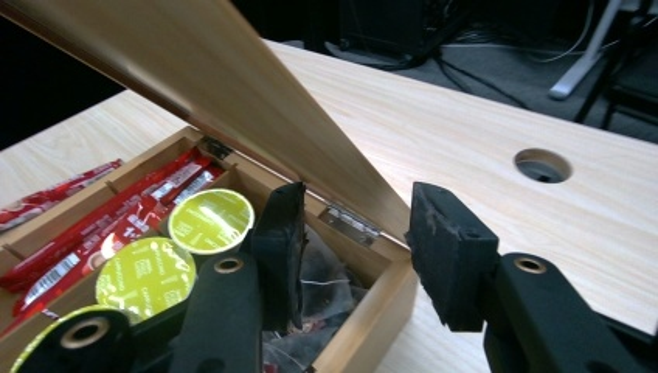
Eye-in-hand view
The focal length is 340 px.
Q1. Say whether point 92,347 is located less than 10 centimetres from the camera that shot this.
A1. yes

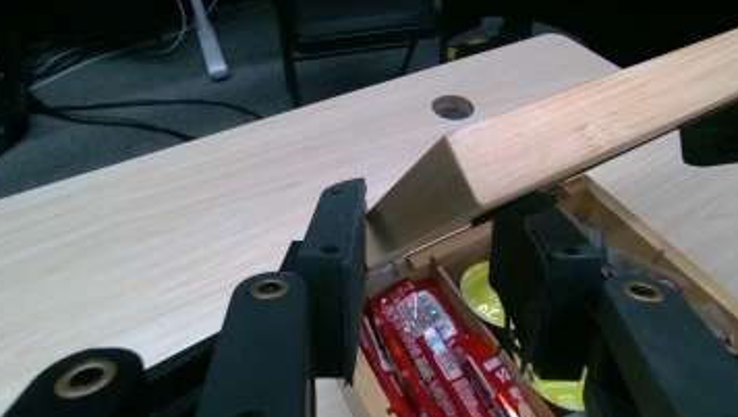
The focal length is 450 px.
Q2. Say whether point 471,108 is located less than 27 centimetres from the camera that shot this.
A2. no

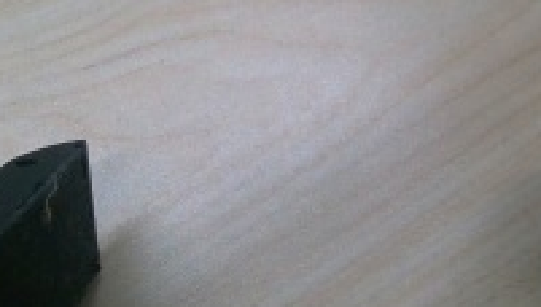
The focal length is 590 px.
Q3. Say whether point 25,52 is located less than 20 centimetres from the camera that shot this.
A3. yes

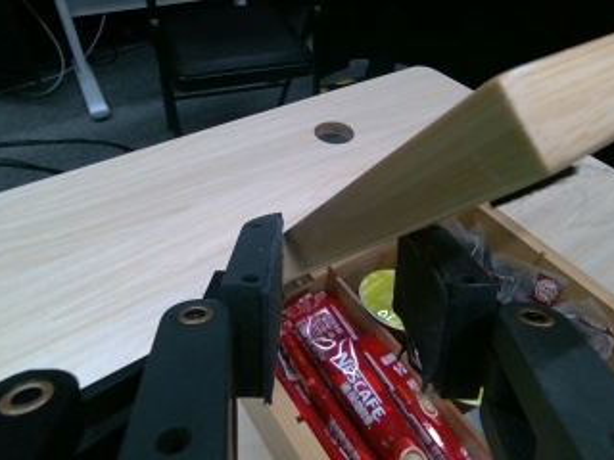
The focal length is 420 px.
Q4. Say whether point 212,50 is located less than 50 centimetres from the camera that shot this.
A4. no

